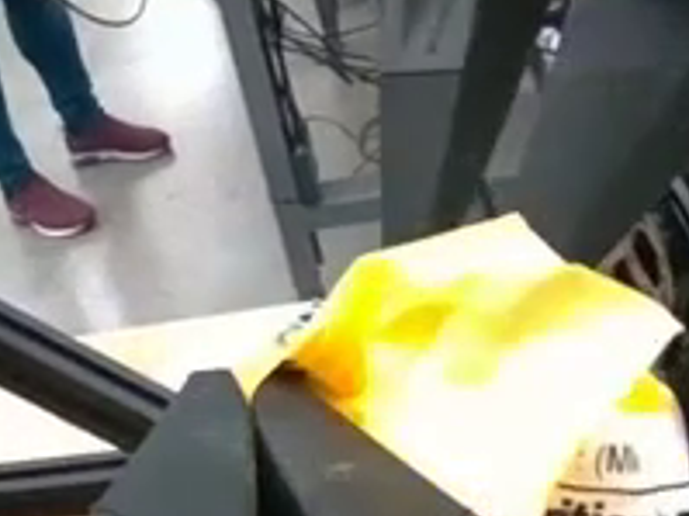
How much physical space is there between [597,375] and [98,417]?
0.299 metres

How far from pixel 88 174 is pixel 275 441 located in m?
2.610

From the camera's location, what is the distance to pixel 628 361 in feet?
0.366

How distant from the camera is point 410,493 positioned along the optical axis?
8.2 cm

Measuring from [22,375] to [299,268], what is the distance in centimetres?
170.3

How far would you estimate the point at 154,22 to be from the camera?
11.051 feet

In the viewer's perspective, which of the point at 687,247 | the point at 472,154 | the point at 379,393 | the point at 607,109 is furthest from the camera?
the point at 687,247

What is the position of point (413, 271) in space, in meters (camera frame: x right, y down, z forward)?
(0.006, 0.001, 0.108)

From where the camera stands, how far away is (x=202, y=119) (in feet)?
8.978

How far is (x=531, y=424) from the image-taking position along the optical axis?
4.16 inches

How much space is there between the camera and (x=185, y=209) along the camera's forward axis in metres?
2.377

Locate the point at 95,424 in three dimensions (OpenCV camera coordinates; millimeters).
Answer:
(-87, 58, 385)

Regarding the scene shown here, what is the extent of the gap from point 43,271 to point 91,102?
0.513 meters

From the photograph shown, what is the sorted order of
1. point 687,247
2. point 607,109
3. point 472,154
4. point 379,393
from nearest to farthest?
point 379,393 → point 472,154 → point 607,109 → point 687,247

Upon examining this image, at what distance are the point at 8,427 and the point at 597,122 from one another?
1.363ft

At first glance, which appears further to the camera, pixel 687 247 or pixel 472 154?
pixel 687 247

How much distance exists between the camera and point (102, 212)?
96.63 inches

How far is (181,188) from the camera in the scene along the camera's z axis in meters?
2.470

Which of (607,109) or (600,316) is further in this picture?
(607,109)

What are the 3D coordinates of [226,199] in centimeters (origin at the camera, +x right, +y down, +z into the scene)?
(-25.6, -12.5, 238.5)

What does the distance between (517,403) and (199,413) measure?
0.099 feet

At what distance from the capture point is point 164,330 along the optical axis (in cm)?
59.2
